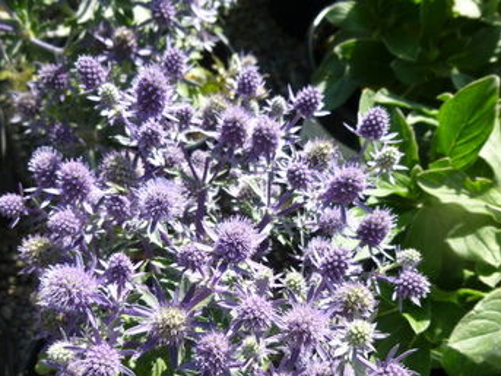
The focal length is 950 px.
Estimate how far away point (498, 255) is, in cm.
58.4
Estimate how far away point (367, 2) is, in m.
0.74
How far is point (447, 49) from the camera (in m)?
0.74
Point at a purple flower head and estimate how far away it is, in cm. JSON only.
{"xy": [67, 288], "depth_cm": 48.9}
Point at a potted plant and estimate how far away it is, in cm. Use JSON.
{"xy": [200, 287], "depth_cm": 51.2}
